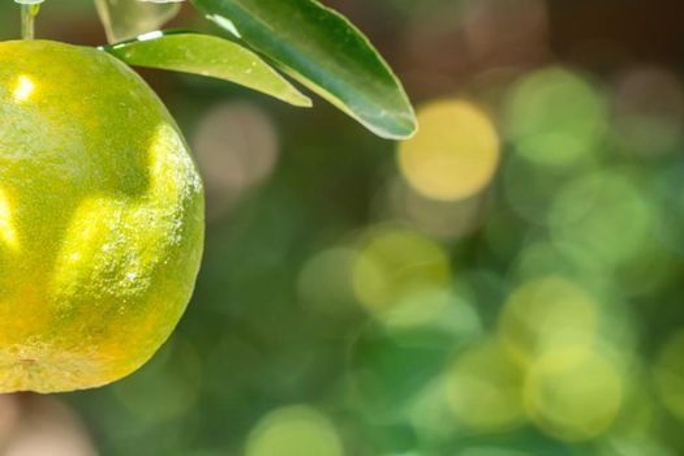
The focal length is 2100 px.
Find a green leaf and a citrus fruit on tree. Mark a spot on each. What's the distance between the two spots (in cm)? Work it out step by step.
Green leaf: at (209, 61), depth: about 38.3 cm
Citrus fruit on tree: at (16, 220), depth: about 35.2 cm
Difference in the image plane: about 4.4 cm
Depth difference = 38.3 - 35.2 = 3.1 cm
Straight-line distance = sqrt(difference in the image plane^2 + depth difference^2) = sqrt(4.4^2 + 3.1^2) = 5.4 cm
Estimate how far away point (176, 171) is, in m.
0.372
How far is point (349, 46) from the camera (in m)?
0.386
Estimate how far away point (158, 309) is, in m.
0.368
